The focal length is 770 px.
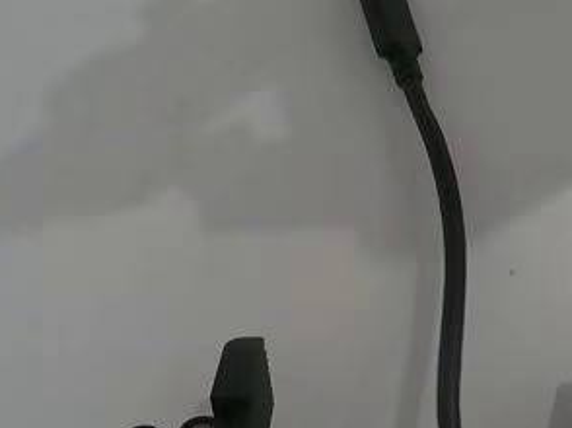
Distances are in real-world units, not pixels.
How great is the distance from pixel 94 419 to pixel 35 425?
1.6 cm

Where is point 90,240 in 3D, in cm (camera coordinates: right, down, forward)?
(-5.7, 0.9, 24.0)

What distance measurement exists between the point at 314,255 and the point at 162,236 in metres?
0.046

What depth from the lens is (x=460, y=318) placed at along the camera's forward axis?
0.203 metres

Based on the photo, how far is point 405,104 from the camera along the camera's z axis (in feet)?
0.794

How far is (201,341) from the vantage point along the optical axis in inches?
8.65

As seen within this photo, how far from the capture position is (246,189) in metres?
0.239

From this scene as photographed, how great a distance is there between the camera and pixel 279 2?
0.860 feet

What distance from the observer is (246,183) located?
240 millimetres

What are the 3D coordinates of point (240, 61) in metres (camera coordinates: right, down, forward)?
(-0.013, -0.048, 0.258)

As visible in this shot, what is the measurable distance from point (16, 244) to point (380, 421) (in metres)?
0.121

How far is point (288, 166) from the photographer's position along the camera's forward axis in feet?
0.789

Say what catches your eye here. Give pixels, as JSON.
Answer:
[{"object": "cable", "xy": [454, 273]}]

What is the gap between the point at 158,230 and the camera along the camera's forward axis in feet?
0.782

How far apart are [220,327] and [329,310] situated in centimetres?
3.1
